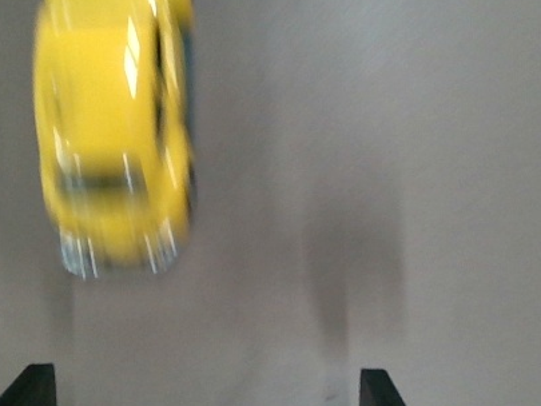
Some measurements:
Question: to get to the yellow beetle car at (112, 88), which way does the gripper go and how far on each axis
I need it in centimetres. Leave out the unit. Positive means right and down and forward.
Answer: -2.3, -8.9, -2.2

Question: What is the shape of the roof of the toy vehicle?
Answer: The roof is rounded and curved.

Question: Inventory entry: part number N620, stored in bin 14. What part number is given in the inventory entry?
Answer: Part number N620

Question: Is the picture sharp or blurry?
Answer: Blurry, with motion blur

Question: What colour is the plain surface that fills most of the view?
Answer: Grey

